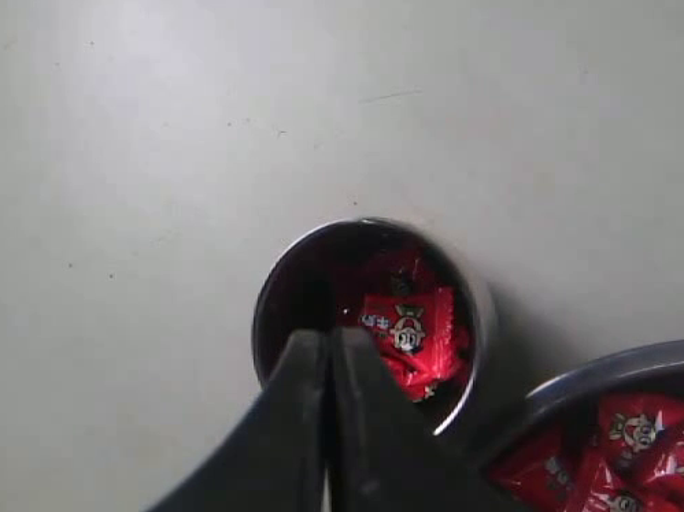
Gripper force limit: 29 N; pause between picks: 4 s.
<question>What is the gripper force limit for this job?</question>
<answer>29 N</answer>
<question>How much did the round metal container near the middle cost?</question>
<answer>The photo can't show what the container cost.</answer>
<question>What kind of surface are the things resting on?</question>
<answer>They are on a plain, pale grey surface with a few small dark specks and a scratch.</answer>
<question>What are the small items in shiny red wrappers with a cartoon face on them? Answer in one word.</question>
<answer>Candies</answer>
<question>How far does the camera sit from point <613, 271> in centimeters? Reply in plain English.</question>
<answer>The camera sees point <613, 271> at a depth of 24.8 cm.</answer>
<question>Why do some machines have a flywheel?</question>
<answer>A flywheel stores spinning energy and helps keep the machine's speed steady.</answer>
